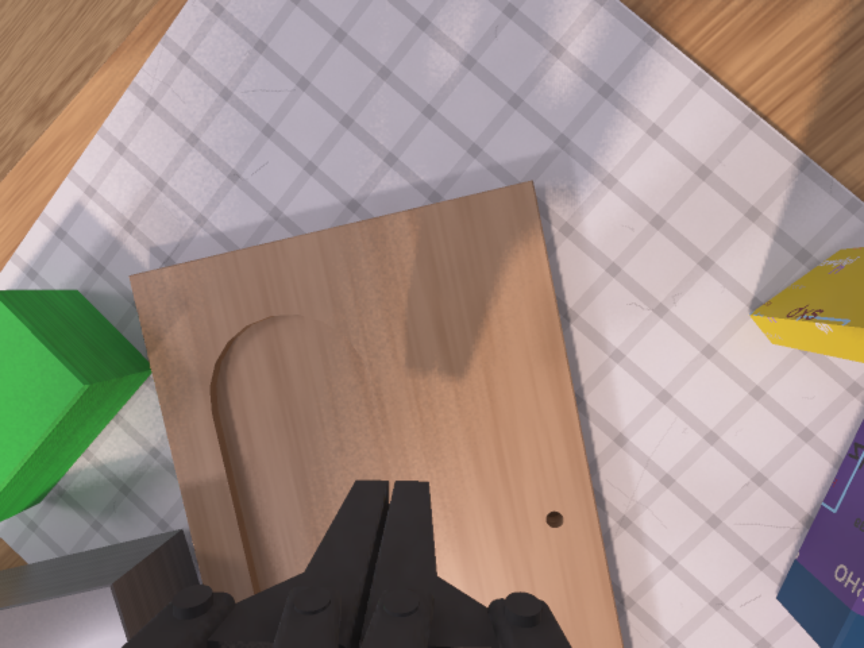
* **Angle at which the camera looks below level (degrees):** 81
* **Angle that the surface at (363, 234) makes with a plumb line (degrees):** 90
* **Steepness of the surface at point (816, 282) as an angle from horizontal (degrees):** 90
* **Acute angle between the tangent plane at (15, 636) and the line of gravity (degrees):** 90
